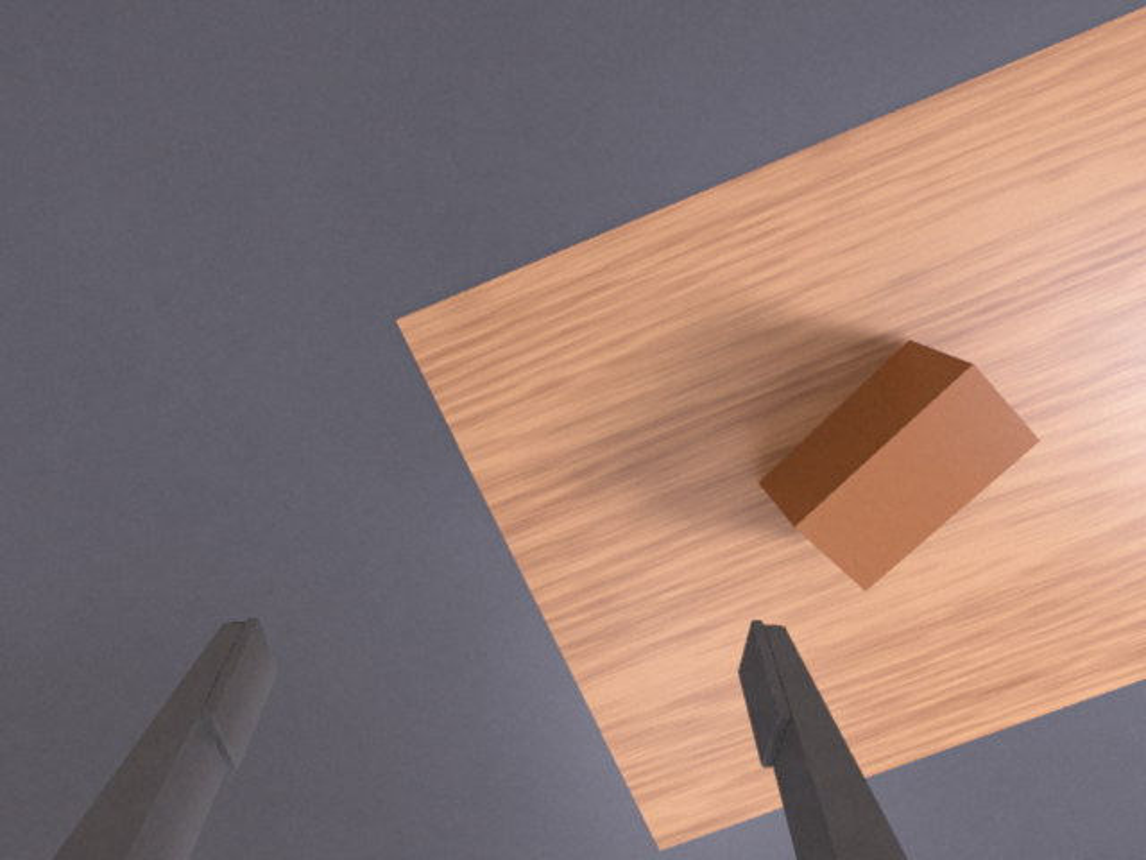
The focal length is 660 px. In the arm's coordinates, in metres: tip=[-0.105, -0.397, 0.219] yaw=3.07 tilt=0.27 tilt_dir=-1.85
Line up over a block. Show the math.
Block: at (897, 461)
Where the gripper would land: (514, 432)
Error right in the image ≈ 0.132 m
Error up in the image ≈ 0.001 m
Image right, in the arm's axes = (cos(yaw), sin(yaw)) = (cos(3.07), sin(3.07)) = (-0.997, 0.072)
Image up, in the arm's axes = (-sin(yaw), cos(yaw)) = (-0.072, -0.997)
Move = error right * image right + error up * image up = 0.132 * (-0.997, 0.072) + 0.001 * (-0.072, -0.997) = (-0.132, 0.009) m
Goal = tip + move = (-0.105, -0.397) + (-0.132, 0.009) = (-0.237, -0.388) m
Distance to move = sqrt((-0.132)^2 + 0.009^2) = 0.132 m
Lined up before the move (within 0.02 m)? 0.132 >= 0.02, so no
